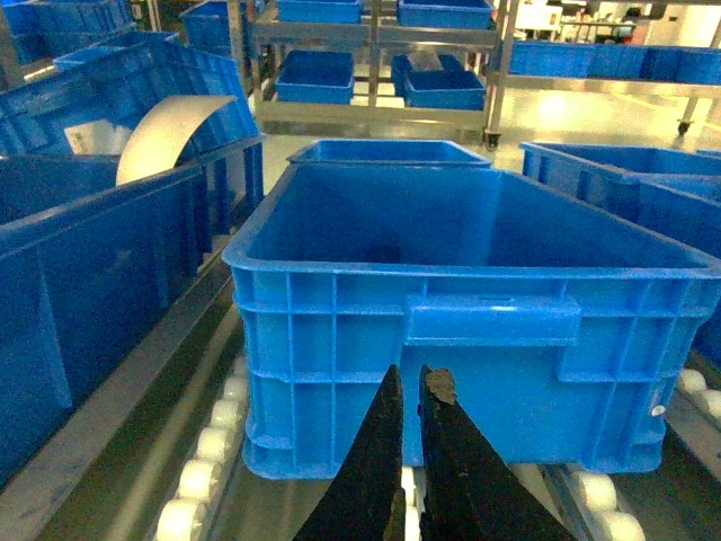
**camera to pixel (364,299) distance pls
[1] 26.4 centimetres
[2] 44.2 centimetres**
1

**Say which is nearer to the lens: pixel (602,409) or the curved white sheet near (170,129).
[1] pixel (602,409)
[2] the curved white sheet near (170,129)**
1

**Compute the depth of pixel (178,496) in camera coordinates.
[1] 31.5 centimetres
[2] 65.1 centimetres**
1

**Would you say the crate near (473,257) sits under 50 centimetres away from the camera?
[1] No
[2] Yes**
1

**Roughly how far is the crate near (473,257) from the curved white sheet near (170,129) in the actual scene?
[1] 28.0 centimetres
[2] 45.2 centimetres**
2

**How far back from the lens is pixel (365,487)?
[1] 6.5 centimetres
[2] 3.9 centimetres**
1

